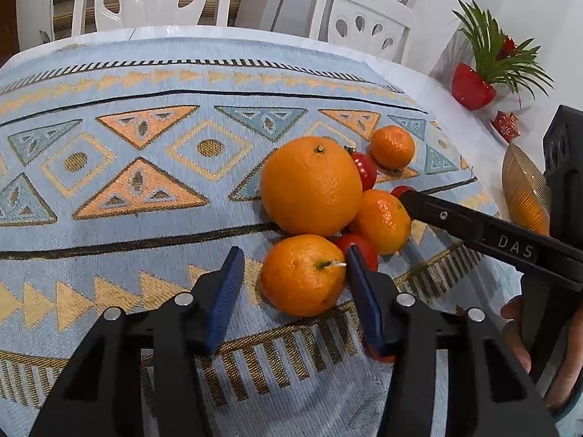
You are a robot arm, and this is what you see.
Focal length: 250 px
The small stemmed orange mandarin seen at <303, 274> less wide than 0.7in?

No.

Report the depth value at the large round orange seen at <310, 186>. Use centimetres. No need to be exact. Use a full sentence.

From where the picture was taken, the large round orange seen at <310, 186> is about 12cm away.

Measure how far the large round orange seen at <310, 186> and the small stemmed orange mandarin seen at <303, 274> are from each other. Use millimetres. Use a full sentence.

The large round orange seen at <310, 186> and the small stemmed orange mandarin seen at <303, 274> sit about 42mm from each other.

